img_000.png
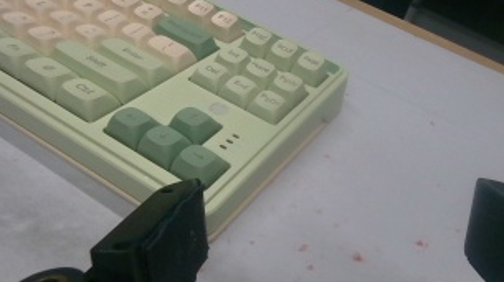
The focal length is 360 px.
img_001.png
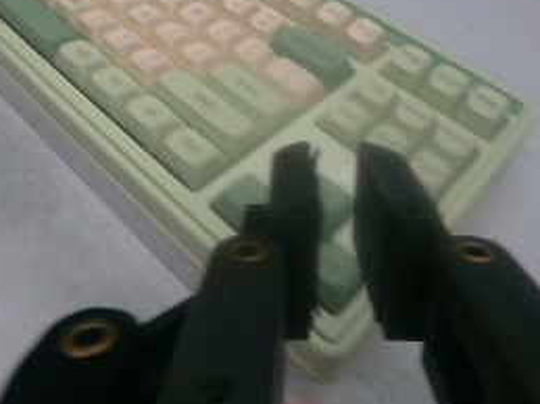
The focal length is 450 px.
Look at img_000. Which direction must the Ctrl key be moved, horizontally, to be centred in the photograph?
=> Right
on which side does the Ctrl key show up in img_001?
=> Left
